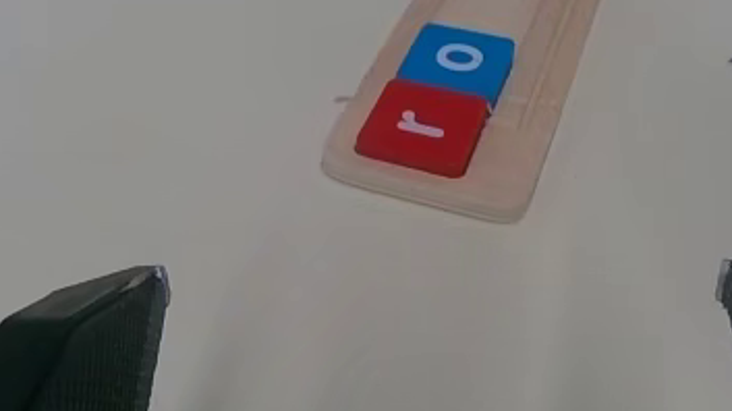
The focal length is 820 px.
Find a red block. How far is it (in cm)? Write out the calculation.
Position in the image: (421, 127)
Opposite edges: (370, 114), (478, 141)
Size in pixels = sqrt((478 - 370)^2 + (141 - 114)^2) = 111 px
Physical size ≈ 3.1 cm
Depth = focal length * physical size / size in pixels = 820 * 3.1 / 111 = 22.9 cm
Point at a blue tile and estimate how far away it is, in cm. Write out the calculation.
Position in the image: (448, 57)
Opposite edges: (412, 46), (508, 74)
Size in pixels = sqrt((508 - 412)^2 + (74 - 46)^2) = 100 px
Physical size ≈ 3.0 cm
Depth = focal length * physical size / size in pixels = 820 * 3.0 / 100 = 24.6 cm
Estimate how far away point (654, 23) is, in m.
0.26
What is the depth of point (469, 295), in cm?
19.2
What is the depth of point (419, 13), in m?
0.27
